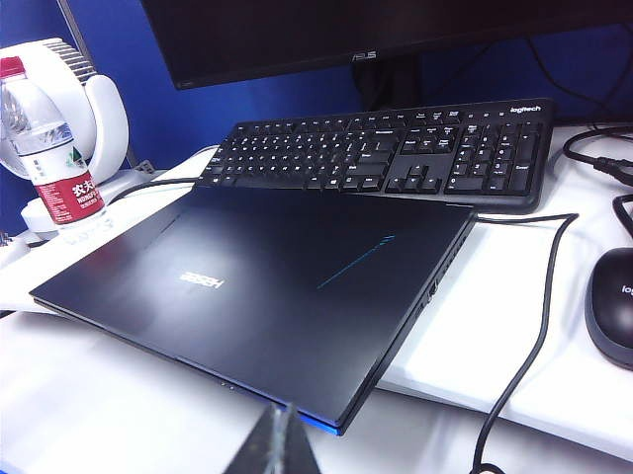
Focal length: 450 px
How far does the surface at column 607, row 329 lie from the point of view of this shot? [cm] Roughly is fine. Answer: 25 centimetres.
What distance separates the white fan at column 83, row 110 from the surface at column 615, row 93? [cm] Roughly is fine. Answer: 75 centimetres.
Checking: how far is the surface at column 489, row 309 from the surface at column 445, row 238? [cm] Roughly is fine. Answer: 7 centimetres.
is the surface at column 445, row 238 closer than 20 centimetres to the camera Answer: No.
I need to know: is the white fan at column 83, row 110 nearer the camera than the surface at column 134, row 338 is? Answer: No.
